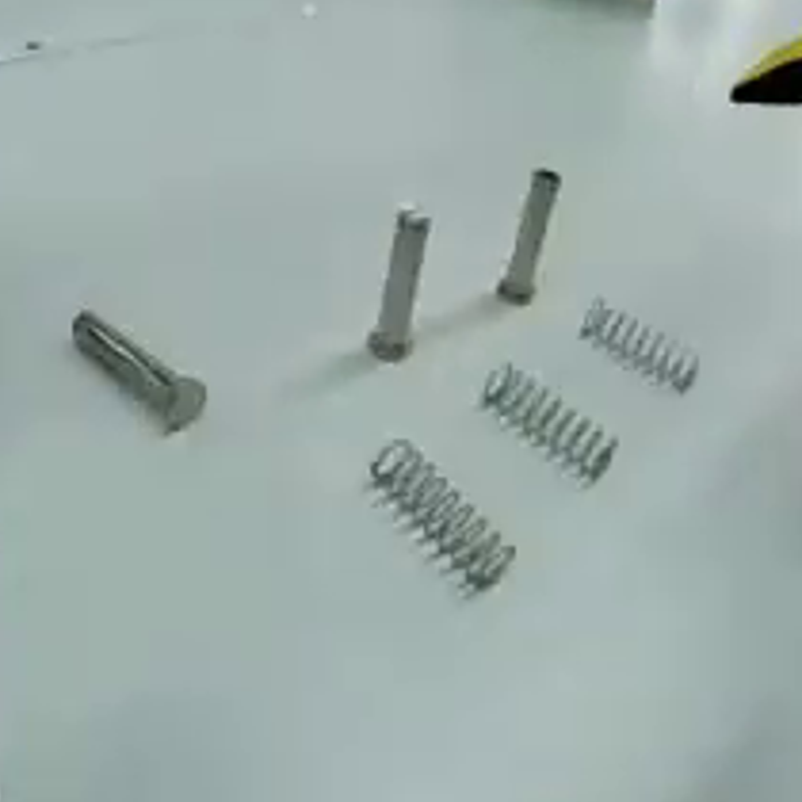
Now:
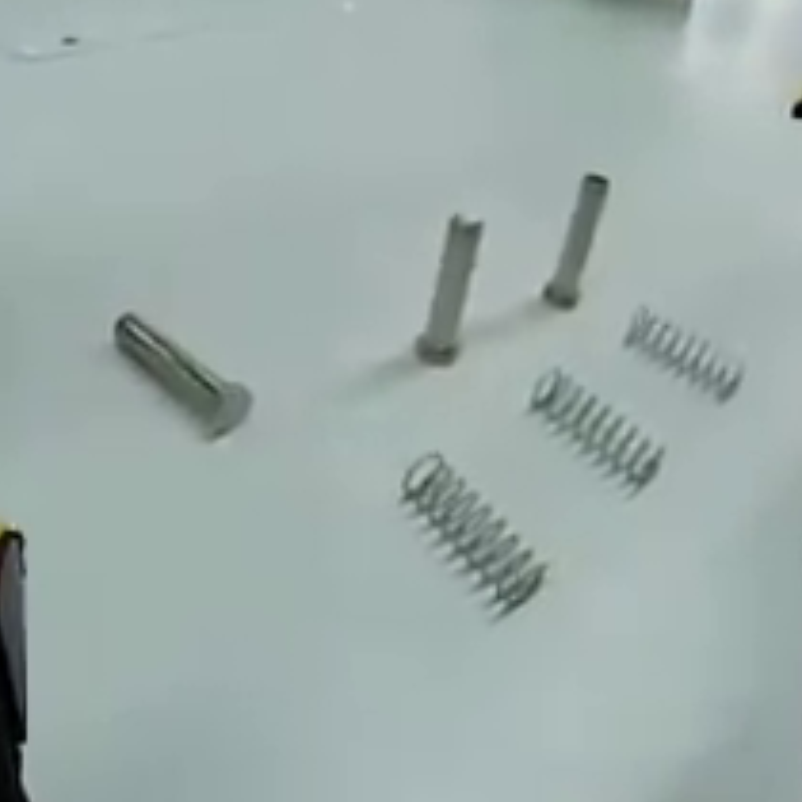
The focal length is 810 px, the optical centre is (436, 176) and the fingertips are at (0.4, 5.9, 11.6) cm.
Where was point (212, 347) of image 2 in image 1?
[164, 344]
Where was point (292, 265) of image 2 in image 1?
[247, 263]
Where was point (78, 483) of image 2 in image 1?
[41, 480]
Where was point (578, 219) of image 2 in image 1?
[530, 215]
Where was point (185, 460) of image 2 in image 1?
[143, 454]
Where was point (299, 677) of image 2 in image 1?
[263, 666]
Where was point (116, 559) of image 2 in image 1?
[82, 555]
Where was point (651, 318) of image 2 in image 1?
[606, 311]
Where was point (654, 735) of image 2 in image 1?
[616, 722]
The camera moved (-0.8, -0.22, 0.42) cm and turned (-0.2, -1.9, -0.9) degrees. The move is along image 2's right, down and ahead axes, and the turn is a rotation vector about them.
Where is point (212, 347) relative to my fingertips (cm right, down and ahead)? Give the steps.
Match in image 1: (164, 344)
Lens distortion: too large to triangulate
Depth by eye ≈ 27.8 cm
Right of the camera ≈ -8.0 cm
Down from the camera ≈ 6.1 cm
Offset = (right, down, depth) - fingertips = (-8.0, 6.1, 27.8) - (0.4, 5.9, 11.6) = (-8.4, 0.2, 16.2) cm
Between the fingers? no
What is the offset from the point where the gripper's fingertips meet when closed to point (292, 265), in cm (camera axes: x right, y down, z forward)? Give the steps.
Match in image 1: (247, 263)
Lens distortion: too large to triangulate
Depth by eye ≈ 33.2 cm
Right of the camera = (x - centre x) × depth / focal length = (292 - 436) × 33.2 / 810 = -5.9 cm
Down from the camera = (y - centre y) × depth / focal length = (265 - 176) × 33.2 / 810 = 3.6 cm
Offset = (right, down, depth) - fingertips = (-5.9, 3.6, 33.2) - (0.4, 5.9, 11.6) = (-6.3, -2.3, 21.6) cm
Between the fingers? no
